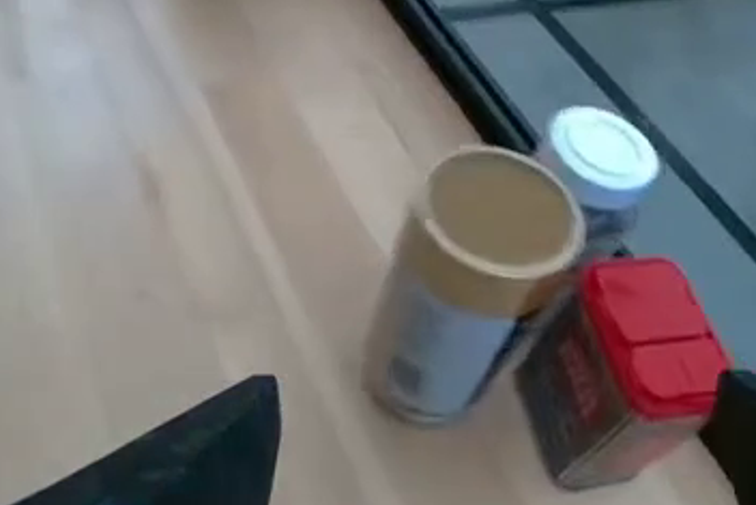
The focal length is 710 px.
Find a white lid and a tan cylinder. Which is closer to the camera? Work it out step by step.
White lid: at (604, 149), depth ~ 27.4 cm
Tan cylinder: at (490, 241), depth ~ 23.6 cm
Compare the depths: 23.6 < 27.4
Closer to the camera: tan cylinder
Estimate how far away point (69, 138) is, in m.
0.35
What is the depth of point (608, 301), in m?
0.26
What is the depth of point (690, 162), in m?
1.91
